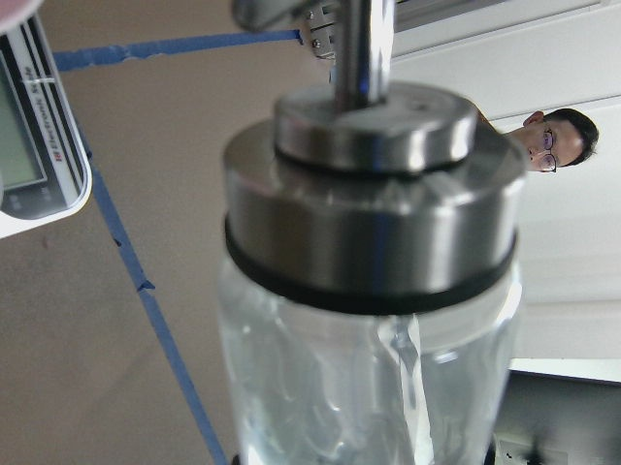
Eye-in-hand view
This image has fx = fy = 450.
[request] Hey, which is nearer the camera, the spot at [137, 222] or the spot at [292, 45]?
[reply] spot at [137, 222]
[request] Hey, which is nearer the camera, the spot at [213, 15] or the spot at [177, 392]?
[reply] spot at [177, 392]
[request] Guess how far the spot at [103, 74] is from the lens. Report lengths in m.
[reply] 0.255
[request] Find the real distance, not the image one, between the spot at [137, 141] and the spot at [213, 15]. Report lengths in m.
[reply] 0.155
